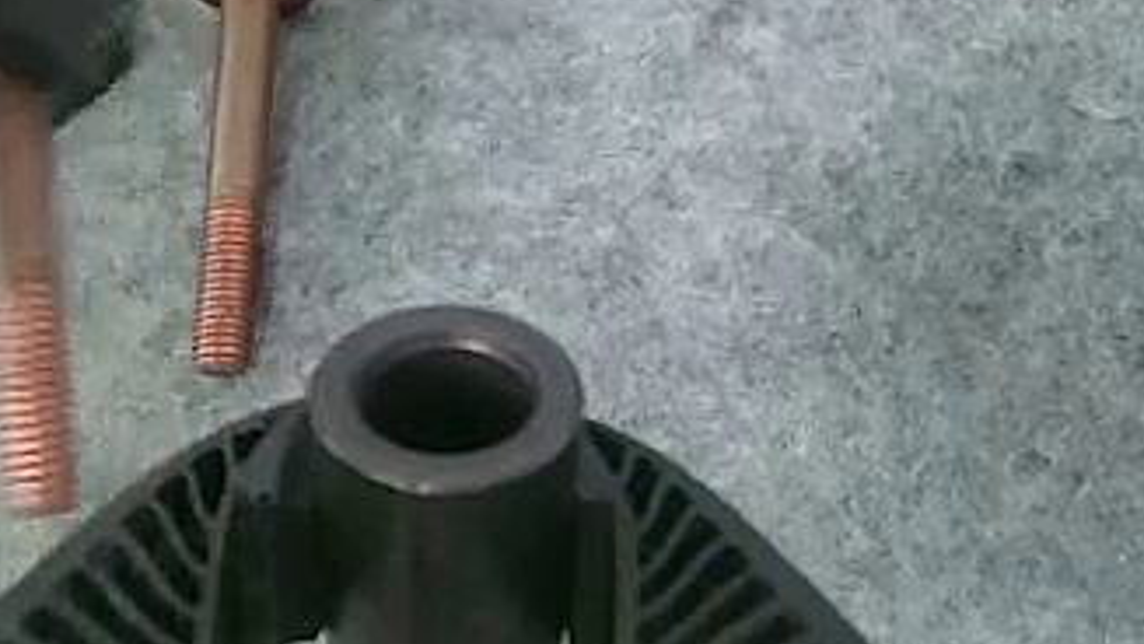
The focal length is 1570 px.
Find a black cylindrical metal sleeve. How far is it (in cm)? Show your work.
Location: (442, 407)
Edges: (323, 556), (572, 556)
Size in the image = 572 - 323 = 249 px
Physical size ~ 1.8 cm
Distance = focal length * physical size / size in the image = 1570 * 1.8 / 249 = 11.3 cm
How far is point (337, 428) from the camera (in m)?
0.11
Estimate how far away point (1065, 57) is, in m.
0.23
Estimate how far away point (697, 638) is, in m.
0.10
